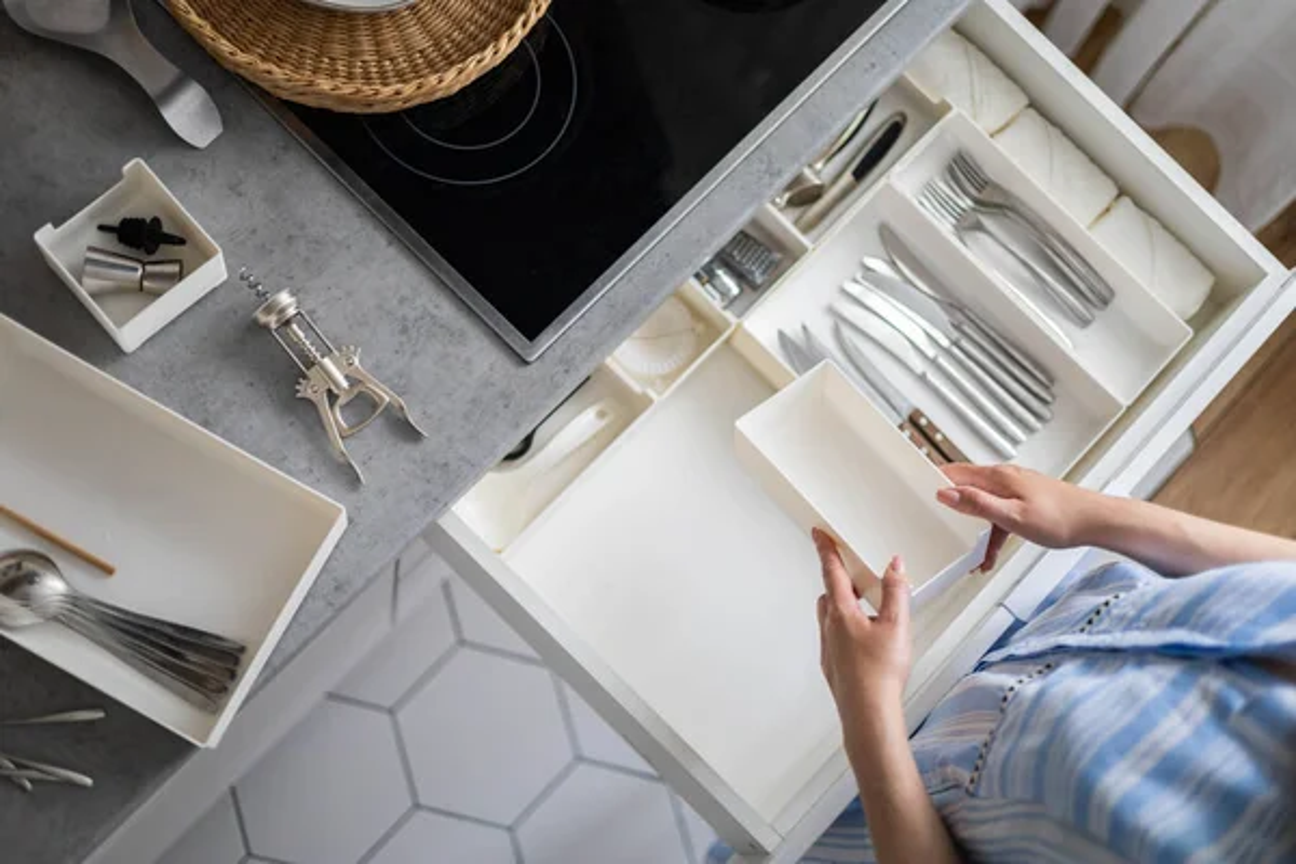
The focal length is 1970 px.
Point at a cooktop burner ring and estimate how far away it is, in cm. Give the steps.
Pixel: (506, 143)
Opposite edges: (409, 171), (577, 83)
Span in the image = sqrt((577 - 409)^2 + (171 - 83)^2) = 190 px
True span ≈ 15.7 cm
Distance = focal length * true span / span in the image = 1970 * 15.7 / 190 = 162.8 cm
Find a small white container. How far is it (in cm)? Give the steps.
Pixel: (858, 484)
Opposite edges: (765, 402), (962, 575)
Span in the image = sqrt((962 - 765)^2 + (575 - 402)^2) = 262 px
True span ≈ 23.3 cm
Distance = focal length * true span / span in the image = 1970 * 23.3 / 262 = 175.2 cm
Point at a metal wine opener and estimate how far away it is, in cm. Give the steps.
Pixel: (325, 368)
Opposite edges: (245, 271), (424, 437)
Span in the image = sqrt((424 - 245)^2 + (437 - 271)^2) = 244 px
True span ≈ 18.8 cm
Distance = focal length * true span / span in the image = 1970 * 18.8 / 244 = 151.8 cm
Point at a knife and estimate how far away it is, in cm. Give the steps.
Pixel: (962, 348)
Opposite edges: (862, 273), (1044, 422)
Span in the image = sqrt((1044 - 862)^2 + (422 - 273)^2) = 235 px
True span ≈ 21.7 cm
Distance = focal length * true span / span in the image = 1970 * 21.7 / 235 = 181.9 cm
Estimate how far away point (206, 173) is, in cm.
156.3
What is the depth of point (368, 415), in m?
1.537
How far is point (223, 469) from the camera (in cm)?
150.1
